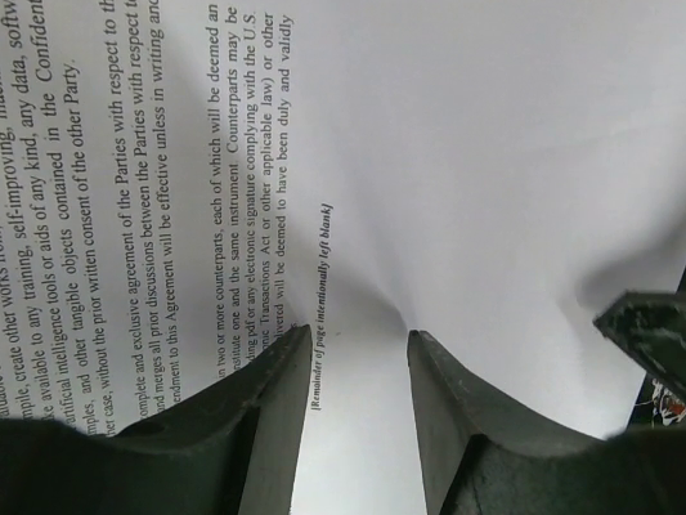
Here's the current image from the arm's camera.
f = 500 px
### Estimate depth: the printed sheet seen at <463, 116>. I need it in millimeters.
148 mm

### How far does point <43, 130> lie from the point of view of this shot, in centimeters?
10.4 cm

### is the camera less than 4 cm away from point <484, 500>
no

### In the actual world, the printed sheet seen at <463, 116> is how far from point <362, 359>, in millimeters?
82 mm

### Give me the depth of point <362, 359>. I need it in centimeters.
16.3 cm

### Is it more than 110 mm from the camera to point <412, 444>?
yes

